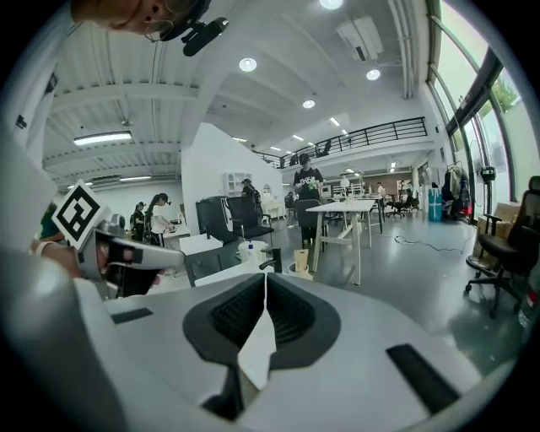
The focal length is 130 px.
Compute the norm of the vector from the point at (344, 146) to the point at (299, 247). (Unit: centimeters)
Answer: 546.2
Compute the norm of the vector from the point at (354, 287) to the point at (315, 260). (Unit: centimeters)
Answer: 48.7
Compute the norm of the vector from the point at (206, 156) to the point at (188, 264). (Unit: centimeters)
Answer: 314.3
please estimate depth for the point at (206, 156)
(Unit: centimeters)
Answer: 316.9
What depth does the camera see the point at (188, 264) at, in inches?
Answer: 39.4
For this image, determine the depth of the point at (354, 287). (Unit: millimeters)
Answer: 968
